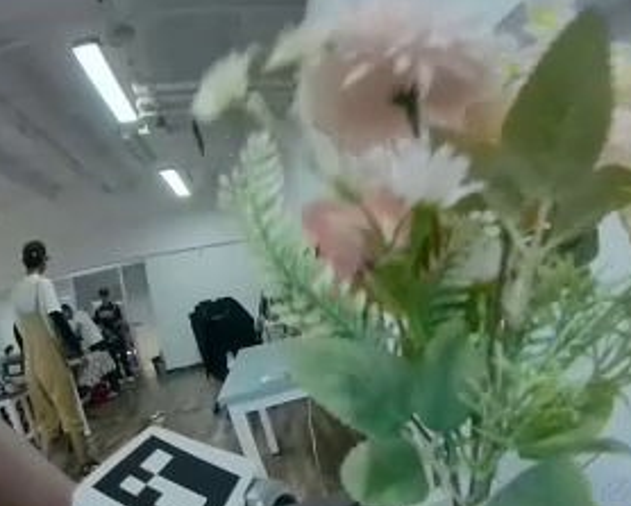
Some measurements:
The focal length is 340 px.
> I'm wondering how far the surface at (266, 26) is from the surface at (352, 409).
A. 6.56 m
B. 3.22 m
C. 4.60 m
B. 3.22 m
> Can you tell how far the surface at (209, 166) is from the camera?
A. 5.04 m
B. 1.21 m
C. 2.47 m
A. 5.04 m
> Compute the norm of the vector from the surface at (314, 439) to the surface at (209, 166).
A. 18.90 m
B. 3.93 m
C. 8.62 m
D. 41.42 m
B. 3.93 m
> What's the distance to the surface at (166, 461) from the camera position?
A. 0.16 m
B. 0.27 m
A. 0.16 m
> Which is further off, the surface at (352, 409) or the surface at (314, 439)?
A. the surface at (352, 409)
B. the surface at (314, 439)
B. the surface at (314, 439)
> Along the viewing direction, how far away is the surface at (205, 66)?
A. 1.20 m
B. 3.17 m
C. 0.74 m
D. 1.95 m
B. 3.17 m
